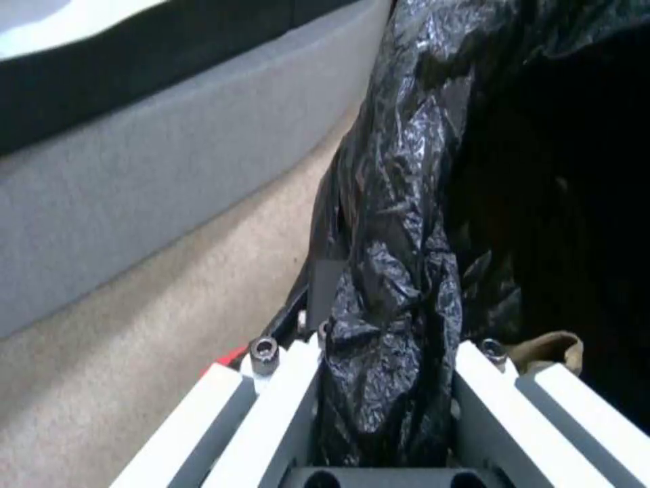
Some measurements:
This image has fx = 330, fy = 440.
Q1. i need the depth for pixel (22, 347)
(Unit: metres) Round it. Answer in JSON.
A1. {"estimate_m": 0.38}

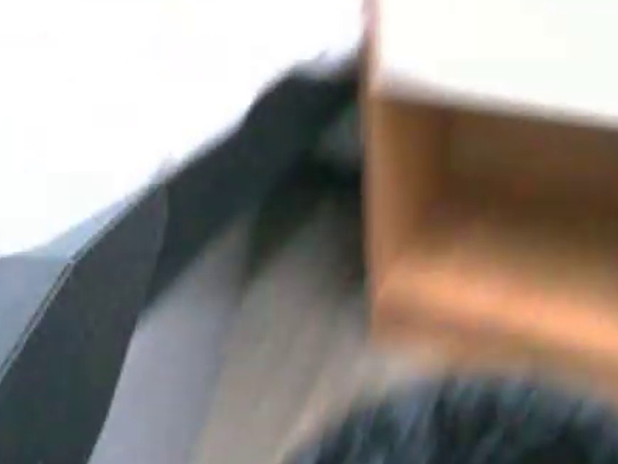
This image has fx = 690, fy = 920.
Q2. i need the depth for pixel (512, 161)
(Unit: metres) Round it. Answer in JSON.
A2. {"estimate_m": 1.03}

